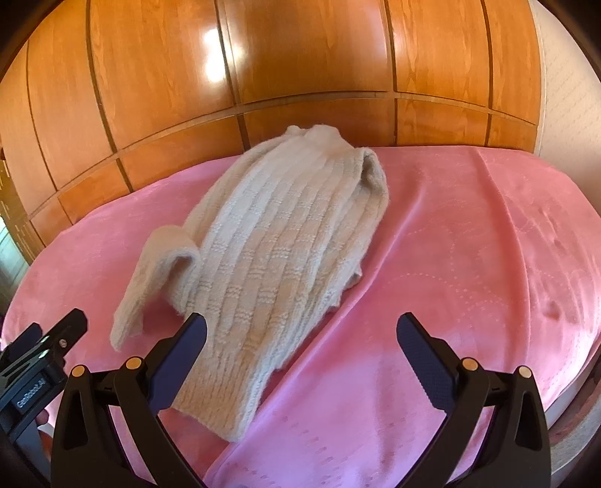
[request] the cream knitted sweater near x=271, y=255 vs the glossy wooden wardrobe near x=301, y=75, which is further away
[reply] glossy wooden wardrobe
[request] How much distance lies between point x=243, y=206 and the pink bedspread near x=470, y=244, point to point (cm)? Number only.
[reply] 27.5
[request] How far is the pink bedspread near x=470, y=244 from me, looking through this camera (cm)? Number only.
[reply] 23.3
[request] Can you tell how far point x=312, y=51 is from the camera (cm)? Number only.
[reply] 36.4
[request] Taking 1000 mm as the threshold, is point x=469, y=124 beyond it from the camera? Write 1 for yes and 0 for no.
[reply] 0
